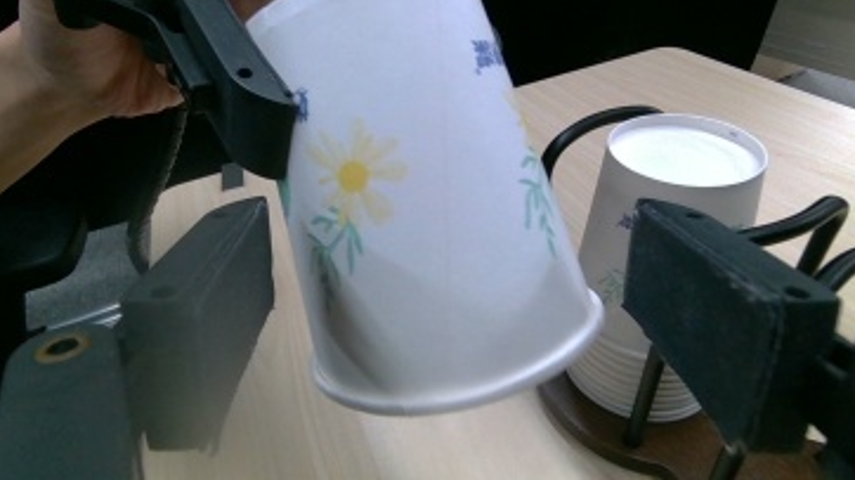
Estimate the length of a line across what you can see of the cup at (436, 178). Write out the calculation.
True span ≈ 4.6 cm
Edges: (289, 228), (529, 148)
Span in pixels = √((529 − 289)² + (228 − 148)²) = 253 px
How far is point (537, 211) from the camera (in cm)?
9.1
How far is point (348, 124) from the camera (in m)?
0.085
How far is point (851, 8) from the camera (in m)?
1.304
